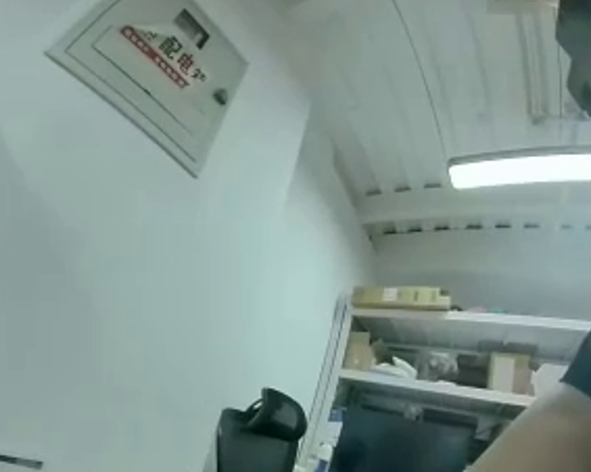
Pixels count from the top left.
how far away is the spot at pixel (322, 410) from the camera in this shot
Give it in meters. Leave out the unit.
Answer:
1.755
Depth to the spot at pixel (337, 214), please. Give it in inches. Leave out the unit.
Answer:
91.0
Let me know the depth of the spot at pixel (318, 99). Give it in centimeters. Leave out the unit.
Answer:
212.1
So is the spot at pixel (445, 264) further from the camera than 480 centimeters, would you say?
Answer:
no
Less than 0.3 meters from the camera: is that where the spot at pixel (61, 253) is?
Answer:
no
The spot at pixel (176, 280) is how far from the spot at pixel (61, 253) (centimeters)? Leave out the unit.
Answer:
29.7
